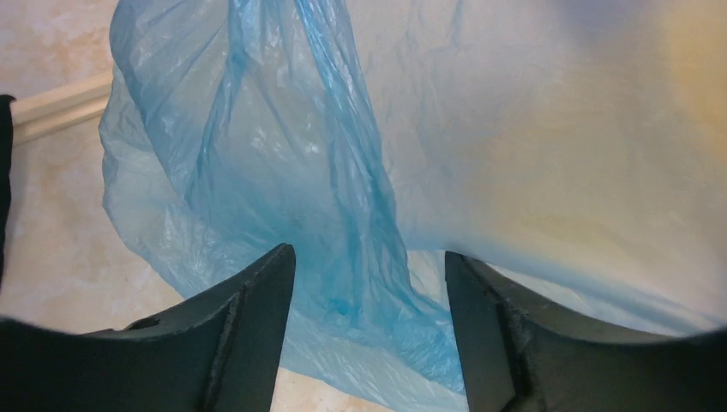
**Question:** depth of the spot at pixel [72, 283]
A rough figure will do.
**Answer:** Roughly 0.32 m

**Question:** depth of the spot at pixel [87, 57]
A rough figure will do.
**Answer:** Roughly 0.38 m

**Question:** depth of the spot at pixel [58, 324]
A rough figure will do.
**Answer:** Roughly 0.31 m

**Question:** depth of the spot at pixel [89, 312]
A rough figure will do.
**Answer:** Roughly 0.32 m

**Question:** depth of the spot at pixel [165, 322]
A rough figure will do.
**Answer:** Roughly 0.07 m

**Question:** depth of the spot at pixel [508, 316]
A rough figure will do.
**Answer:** Roughly 0.08 m

